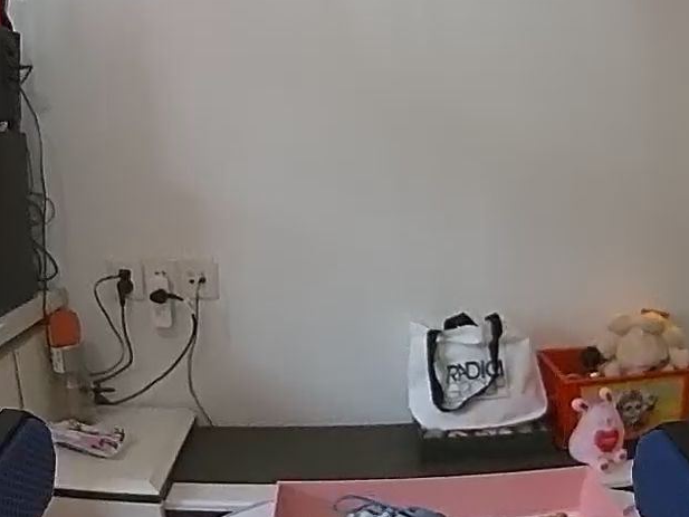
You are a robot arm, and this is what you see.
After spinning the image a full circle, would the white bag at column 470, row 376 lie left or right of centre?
right
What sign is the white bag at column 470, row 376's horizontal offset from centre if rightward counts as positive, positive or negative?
positive
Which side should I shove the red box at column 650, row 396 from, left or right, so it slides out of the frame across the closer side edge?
left
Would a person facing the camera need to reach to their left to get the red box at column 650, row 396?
yes
